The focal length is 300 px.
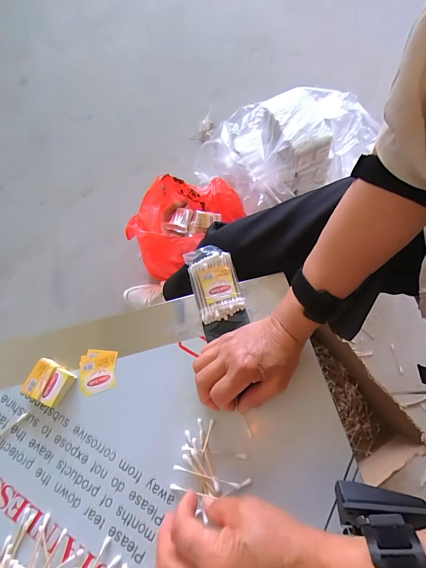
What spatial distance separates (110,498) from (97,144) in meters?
1.24

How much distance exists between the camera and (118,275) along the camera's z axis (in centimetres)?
95.0

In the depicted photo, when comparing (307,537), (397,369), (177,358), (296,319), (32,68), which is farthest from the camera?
(32,68)

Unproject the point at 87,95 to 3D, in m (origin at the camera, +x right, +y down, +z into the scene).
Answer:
(-0.500, -0.749, 1.183)

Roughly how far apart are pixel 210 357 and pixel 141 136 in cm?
122.1

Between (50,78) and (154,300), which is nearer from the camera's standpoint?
(154,300)

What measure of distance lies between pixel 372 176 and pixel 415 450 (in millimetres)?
596

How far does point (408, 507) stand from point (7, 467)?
40.8 centimetres

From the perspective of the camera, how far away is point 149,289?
83.0 cm

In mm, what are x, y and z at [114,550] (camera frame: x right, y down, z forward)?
(-101, 275, 307)

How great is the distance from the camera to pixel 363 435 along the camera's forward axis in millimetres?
705

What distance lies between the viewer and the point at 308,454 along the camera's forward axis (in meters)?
0.33

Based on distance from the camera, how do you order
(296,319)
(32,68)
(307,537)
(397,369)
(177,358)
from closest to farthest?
(307,537) < (296,319) < (177,358) < (397,369) < (32,68)

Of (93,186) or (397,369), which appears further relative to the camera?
(93,186)

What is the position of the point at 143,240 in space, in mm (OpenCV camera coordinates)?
(-172, -109, 735)

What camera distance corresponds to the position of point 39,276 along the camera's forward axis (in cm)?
94.5

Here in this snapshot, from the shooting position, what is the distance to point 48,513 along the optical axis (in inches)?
12.65

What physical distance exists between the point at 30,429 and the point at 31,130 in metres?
1.16

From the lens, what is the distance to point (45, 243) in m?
0.98

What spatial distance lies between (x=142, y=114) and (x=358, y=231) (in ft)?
4.11

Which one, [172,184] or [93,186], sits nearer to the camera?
[172,184]

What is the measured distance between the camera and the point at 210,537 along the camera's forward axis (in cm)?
22.7

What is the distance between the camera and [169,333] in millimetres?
386
